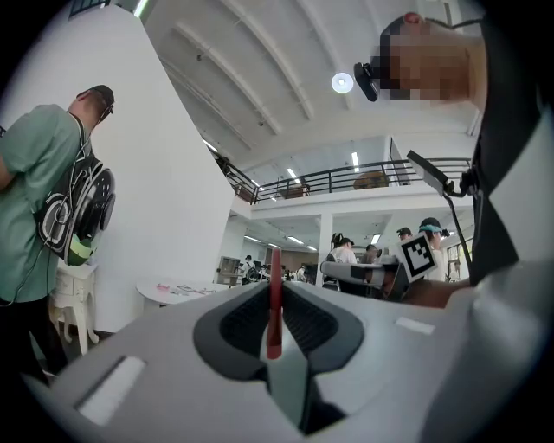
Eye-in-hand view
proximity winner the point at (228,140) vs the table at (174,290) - the table at (174,290)
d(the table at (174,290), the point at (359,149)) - 23.3 ft
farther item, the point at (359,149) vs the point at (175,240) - the point at (359,149)
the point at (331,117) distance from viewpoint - 12.8 ft
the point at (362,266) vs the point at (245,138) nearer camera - the point at (362,266)
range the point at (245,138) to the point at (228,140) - 2.9 ft
